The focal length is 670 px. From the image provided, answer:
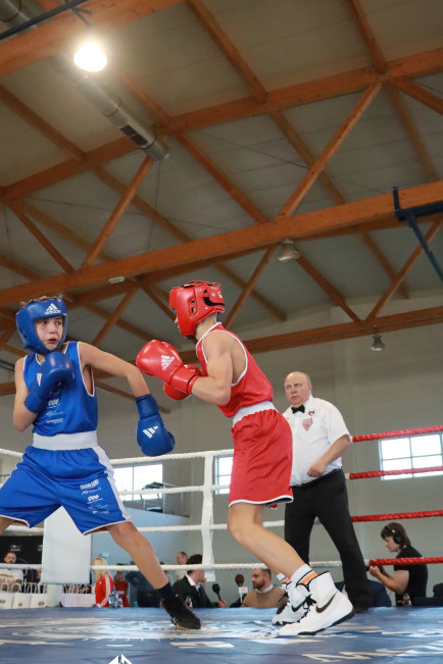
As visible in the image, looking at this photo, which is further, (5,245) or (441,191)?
(5,245)

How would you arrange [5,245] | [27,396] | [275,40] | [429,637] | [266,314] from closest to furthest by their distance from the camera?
[429,637] < [27,396] < [275,40] < [5,245] < [266,314]

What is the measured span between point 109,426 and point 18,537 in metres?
5.71

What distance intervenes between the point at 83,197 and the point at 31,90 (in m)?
2.24

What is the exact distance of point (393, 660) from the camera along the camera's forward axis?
136 centimetres

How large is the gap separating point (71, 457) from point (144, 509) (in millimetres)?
11287

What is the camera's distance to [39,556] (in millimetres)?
8794

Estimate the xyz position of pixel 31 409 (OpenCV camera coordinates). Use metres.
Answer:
(-0.66, 0.27, 2.31)

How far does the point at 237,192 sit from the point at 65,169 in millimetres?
2193

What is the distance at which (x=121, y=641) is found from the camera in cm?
189

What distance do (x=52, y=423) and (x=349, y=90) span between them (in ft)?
18.4

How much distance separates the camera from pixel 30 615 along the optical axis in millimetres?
3266

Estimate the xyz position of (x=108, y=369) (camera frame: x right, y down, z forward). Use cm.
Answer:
(-42, 14, 247)

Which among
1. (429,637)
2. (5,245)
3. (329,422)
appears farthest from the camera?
(5,245)

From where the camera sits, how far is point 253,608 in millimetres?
3999

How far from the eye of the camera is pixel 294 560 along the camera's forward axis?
1955 mm

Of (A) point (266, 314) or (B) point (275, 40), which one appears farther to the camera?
(A) point (266, 314)

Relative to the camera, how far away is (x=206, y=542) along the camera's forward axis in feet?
13.2

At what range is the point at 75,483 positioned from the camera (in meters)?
2.28

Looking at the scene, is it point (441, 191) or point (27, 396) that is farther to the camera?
point (441, 191)

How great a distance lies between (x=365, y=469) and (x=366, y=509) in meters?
0.70

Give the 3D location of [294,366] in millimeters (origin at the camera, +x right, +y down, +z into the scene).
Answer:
(1472, 702, 13426)

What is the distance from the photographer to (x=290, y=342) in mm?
11689
